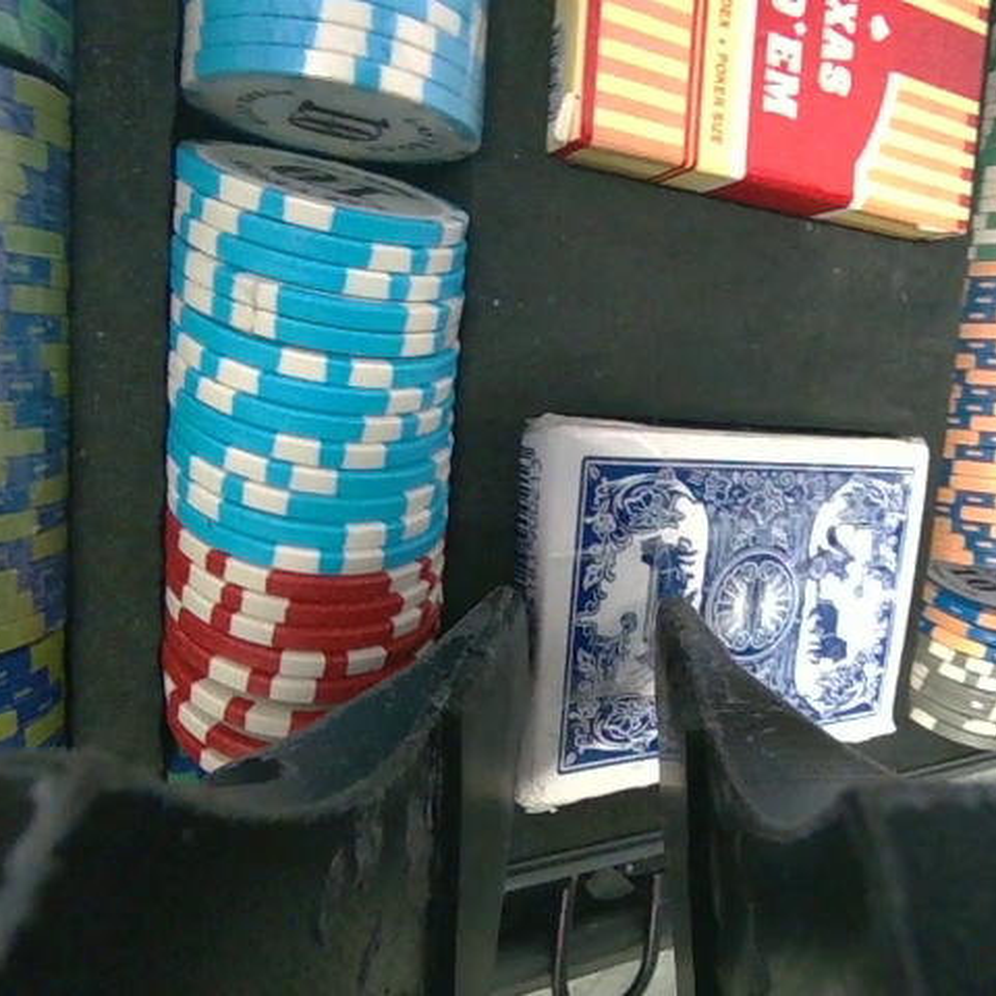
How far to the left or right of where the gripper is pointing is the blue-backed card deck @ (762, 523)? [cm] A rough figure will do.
3 cm right
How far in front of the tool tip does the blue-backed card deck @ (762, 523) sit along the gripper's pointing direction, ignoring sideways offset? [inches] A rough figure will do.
1 in
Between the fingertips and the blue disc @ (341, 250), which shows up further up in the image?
the blue disc @ (341, 250)
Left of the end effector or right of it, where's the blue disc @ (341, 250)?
left
